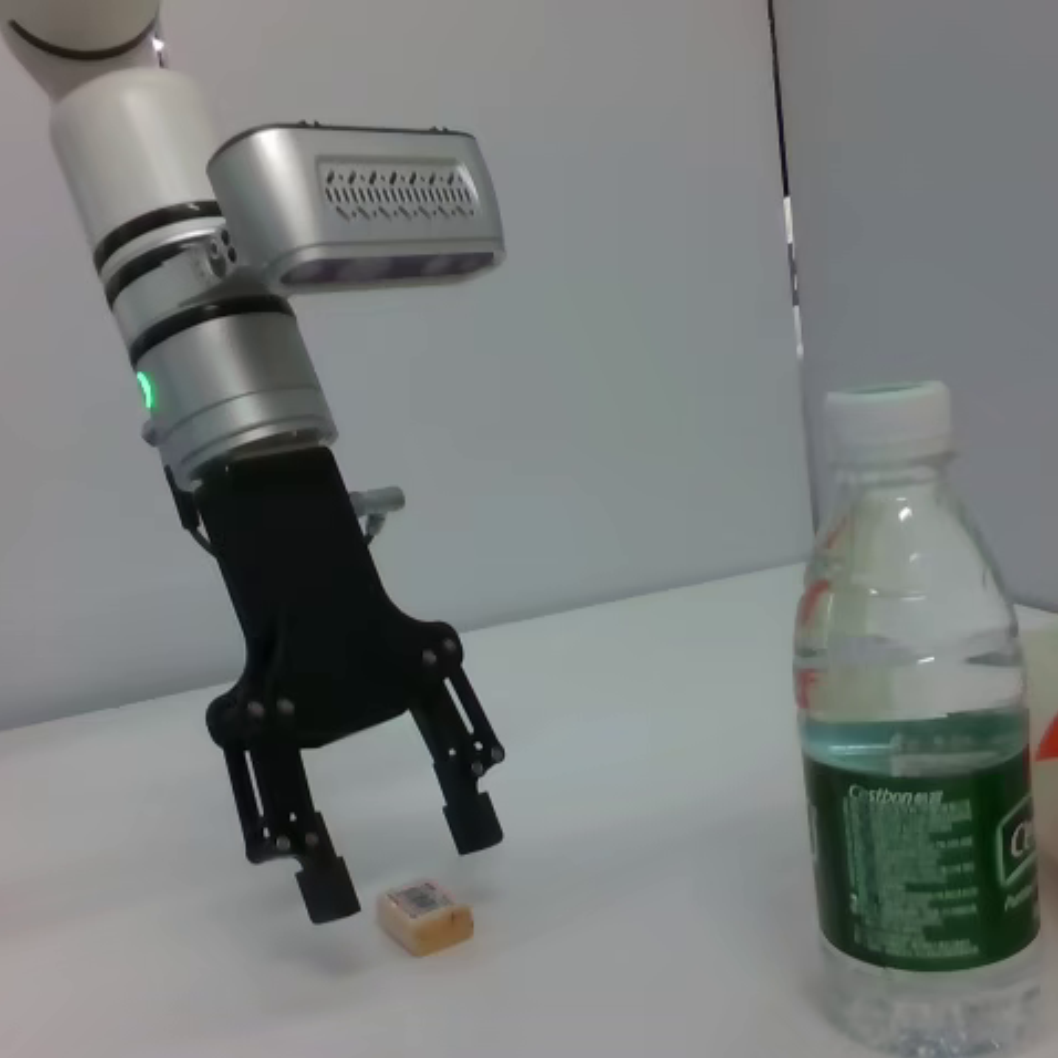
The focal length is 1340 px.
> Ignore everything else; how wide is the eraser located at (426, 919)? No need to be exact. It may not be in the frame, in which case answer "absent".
about 28 mm
